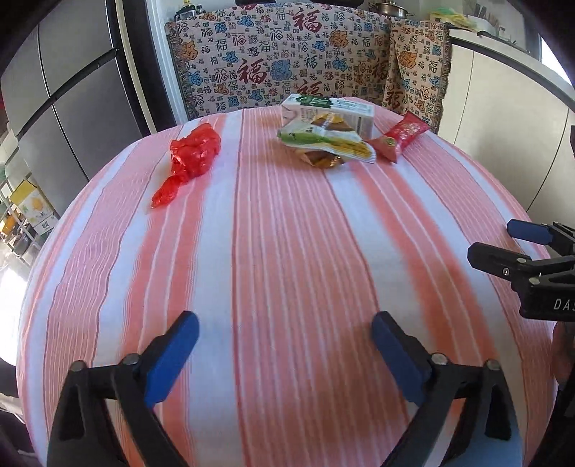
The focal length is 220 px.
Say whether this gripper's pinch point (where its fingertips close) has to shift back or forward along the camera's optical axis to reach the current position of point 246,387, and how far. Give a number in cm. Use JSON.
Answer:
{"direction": "back", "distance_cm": 3.6}

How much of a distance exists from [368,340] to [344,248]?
0.062m

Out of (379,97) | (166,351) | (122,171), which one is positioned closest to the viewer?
(166,351)

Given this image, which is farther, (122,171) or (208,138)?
(122,171)

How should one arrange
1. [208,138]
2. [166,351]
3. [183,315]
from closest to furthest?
[166,351], [183,315], [208,138]

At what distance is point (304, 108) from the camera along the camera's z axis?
0.229 meters

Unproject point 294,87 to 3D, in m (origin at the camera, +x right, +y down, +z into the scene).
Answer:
(0.045, -0.686, 0.744)

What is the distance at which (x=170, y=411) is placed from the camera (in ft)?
0.274

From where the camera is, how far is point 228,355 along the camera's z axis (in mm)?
105

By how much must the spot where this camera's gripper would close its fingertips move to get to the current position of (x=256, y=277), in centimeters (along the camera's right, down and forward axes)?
(-1.6, -1.8, 0.2)

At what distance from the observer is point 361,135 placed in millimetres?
228

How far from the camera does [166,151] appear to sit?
0.833 feet

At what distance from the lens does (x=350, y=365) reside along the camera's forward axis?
0.321ft

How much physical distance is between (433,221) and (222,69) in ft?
2.995

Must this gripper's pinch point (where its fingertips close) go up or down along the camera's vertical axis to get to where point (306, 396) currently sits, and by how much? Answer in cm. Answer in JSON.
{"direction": "down", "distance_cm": 3.7}

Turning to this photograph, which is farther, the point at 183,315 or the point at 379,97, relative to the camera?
the point at 379,97

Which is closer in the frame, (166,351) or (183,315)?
(166,351)

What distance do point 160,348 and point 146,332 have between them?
0.154 ft

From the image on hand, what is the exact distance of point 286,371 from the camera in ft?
0.323

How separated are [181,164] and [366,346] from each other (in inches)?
8.27

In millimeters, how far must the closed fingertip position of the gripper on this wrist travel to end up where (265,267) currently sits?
27

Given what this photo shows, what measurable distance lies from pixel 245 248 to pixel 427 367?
0.126 meters

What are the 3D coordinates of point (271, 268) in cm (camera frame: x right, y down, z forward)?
(-0.8, 1.2, 13.6)

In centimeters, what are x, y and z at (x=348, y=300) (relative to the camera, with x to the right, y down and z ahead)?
(3.7, 2.9, 12.0)

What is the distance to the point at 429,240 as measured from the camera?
0.464ft

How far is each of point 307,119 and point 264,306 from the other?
9.09 inches

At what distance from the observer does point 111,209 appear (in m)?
0.189
